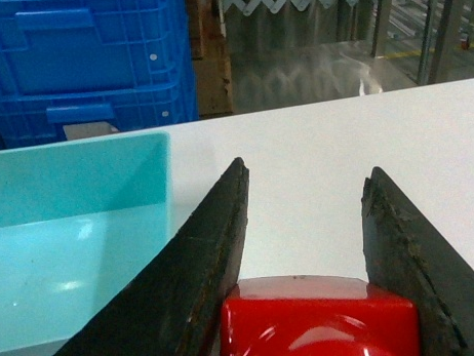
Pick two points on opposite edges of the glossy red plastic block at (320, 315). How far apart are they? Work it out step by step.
True size ≈ 3.2 cm
Opposite edges: (221, 315), (418, 315)
Size in the image = 418 - 221 = 197 px
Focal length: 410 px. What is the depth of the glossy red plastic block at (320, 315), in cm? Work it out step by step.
Depth = focal length * true size / size in the image = 410 * 3.2 / 197 = 6.7 cm
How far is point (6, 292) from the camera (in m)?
0.405
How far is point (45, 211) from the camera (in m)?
0.471
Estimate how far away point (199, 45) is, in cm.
109.4
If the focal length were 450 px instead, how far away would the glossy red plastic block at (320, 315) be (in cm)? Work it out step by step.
Depth = focal length * true size / size in the image = 450 * 3.2 / 197 = 7.3 cm
